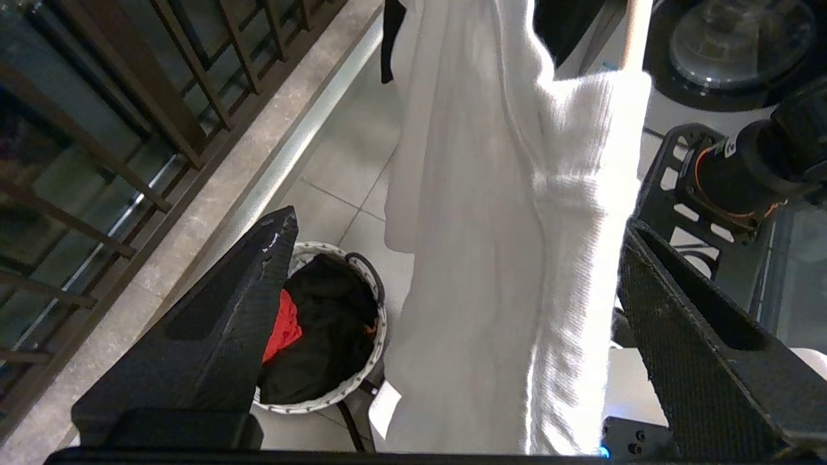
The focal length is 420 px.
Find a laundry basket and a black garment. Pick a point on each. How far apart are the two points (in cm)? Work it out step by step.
Laundry basket: pixel (357, 263), depth ≈ 95.8 cm
Black garment: pixel (320, 360), depth ≈ 91.7 cm
Offset across the image ≈ 22.3 cm
Depth offset = 95.8 - 91.7 = 4.1 cm
Total distance = √(offset across the image² + depth offset²) = √(22.3² + 4.1²) = 22.7 cm
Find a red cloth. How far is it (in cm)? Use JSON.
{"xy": [285, 334], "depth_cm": 89.4}
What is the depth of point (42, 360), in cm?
89.8
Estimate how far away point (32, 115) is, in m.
0.665
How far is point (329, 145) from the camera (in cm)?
147.2
